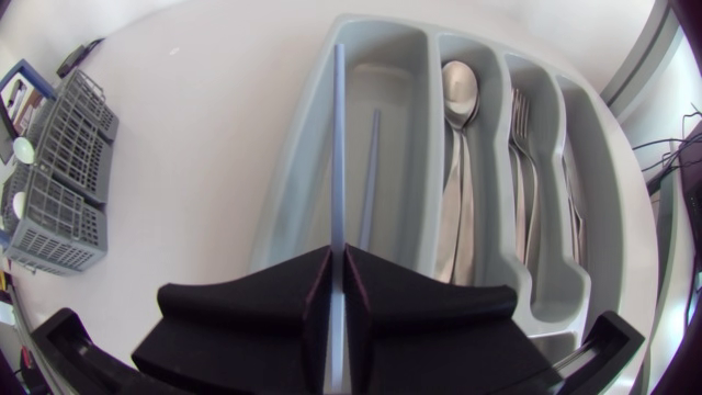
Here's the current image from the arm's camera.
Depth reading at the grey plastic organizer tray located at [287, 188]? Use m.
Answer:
0.136 m
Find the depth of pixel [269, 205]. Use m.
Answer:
0.130 m
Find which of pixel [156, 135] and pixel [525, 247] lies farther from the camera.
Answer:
Pixel [156, 135]
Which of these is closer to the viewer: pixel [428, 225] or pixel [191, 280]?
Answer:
Pixel [428, 225]
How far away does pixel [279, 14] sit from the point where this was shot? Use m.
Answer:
0.313 m
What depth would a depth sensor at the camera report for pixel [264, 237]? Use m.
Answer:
0.124 m
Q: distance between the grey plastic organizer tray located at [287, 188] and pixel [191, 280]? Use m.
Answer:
0.118 m
